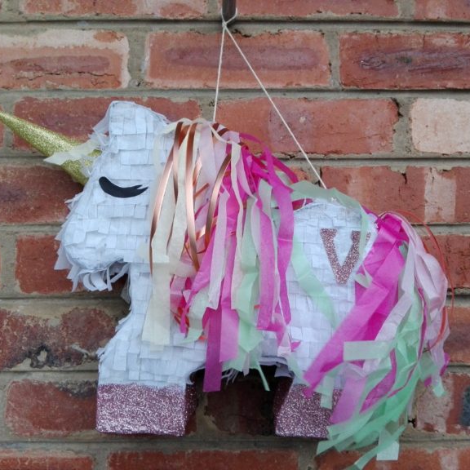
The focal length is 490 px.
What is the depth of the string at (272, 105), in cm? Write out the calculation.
Edge pixels: (235, 11), (326, 188)
Actual size ≈ 22.1 cm
Apparent size = √((326 - 235)² + (188 - 11)²) = 199 px
Distance = focal length · actual size / apparent size = 490 · 22.1 / 199 = 54.4 cm
